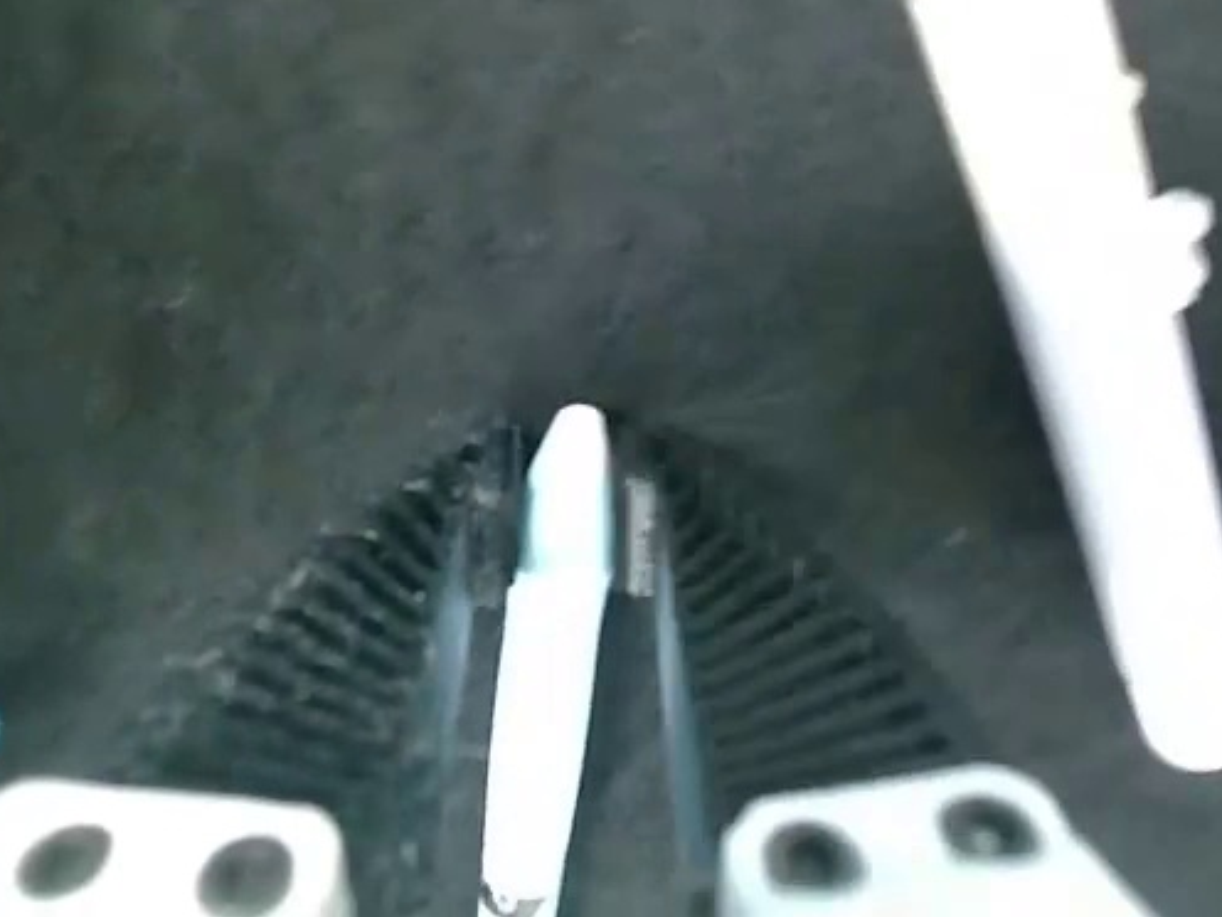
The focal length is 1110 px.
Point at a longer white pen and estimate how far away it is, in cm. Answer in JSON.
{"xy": [555, 600], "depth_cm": 12.6}
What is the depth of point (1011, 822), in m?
0.077
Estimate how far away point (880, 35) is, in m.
0.099
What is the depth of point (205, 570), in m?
0.135
